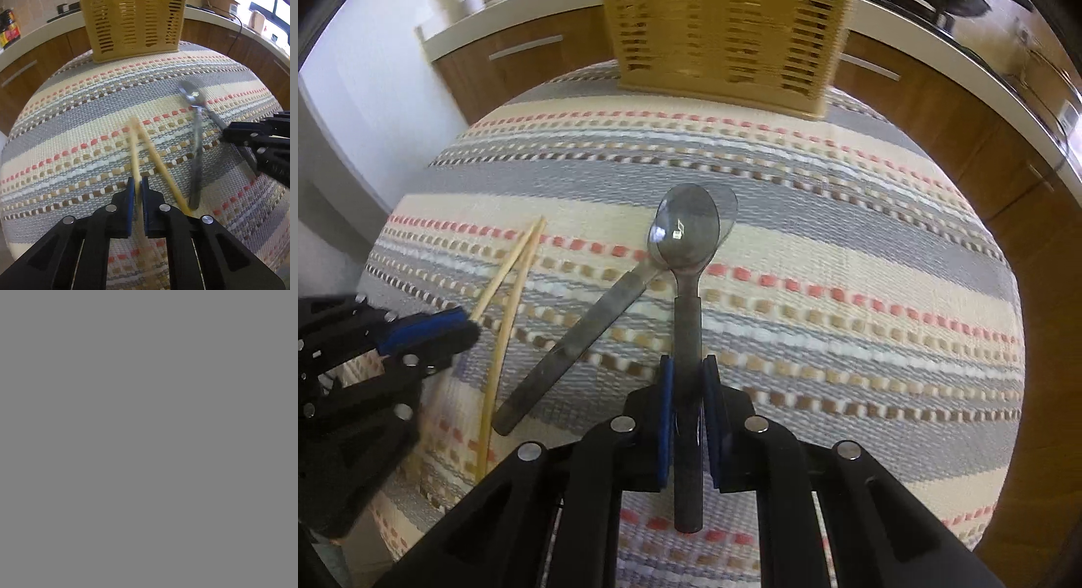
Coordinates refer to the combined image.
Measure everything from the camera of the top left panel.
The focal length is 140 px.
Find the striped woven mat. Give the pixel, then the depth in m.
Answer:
(72,116), 0.165 m

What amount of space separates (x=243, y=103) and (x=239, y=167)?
123 millimetres

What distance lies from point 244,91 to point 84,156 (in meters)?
0.295

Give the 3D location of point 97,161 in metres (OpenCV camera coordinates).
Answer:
(-0.051, 0.017, 0.139)

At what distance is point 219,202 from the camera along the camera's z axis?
12.1 centimetres

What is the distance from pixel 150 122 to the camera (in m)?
0.160

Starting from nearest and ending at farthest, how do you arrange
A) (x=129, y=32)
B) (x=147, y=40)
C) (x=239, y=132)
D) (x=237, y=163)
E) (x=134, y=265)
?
(x=134, y=265)
(x=239, y=132)
(x=237, y=163)
(x=129, y=32)
(x=147, y=40)

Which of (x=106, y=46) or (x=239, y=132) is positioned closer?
(x=239, y=132)

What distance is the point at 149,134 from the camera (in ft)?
0.504

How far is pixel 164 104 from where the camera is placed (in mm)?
174

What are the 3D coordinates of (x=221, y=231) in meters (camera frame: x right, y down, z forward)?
(0.042, 0.046, 0.055)

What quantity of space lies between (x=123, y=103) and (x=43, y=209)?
0.546ft

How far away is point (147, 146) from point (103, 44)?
202 millimetres

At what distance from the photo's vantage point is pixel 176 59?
230 millimetres

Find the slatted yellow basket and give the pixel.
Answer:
[133, 29]

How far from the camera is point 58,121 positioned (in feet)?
0.530

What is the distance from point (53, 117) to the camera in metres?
0.164

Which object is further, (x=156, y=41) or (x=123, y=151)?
(x=156, y=41)

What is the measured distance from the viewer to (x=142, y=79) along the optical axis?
197mm
